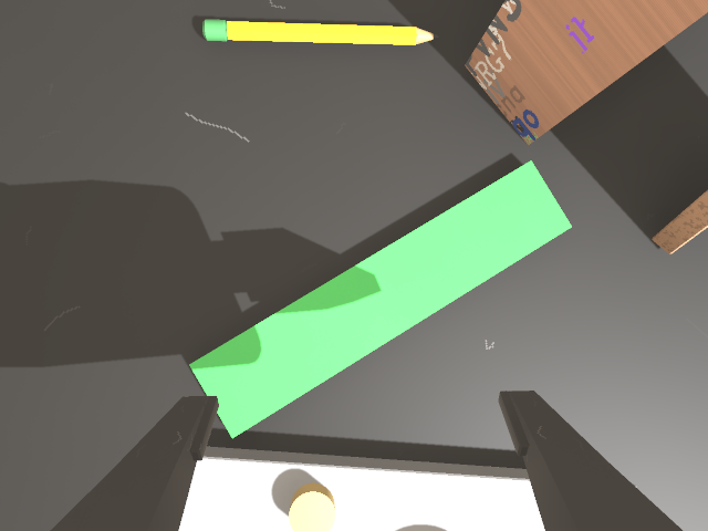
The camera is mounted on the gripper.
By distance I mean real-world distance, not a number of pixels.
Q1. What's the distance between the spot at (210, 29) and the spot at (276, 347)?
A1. 0.116m

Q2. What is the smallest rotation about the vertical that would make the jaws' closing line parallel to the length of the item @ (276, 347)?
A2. 30 deg

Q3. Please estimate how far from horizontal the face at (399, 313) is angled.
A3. 0 deg

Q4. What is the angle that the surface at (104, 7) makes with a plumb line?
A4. 90 deg

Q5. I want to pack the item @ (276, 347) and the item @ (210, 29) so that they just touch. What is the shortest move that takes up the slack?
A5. 0.058m

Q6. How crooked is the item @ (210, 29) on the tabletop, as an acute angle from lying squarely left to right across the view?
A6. 1 deg

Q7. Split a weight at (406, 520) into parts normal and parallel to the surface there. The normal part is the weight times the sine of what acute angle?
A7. 90 deg

